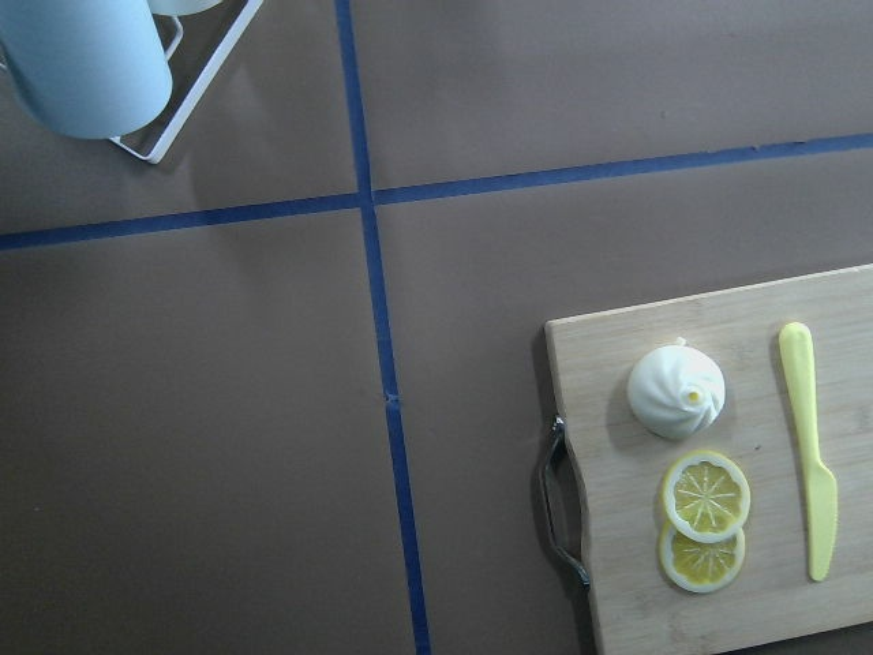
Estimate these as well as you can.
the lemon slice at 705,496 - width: 59 millimetres
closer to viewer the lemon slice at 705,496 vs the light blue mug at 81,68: the light blue mug
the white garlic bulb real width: 60 millimetres
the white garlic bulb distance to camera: 386 millimetres
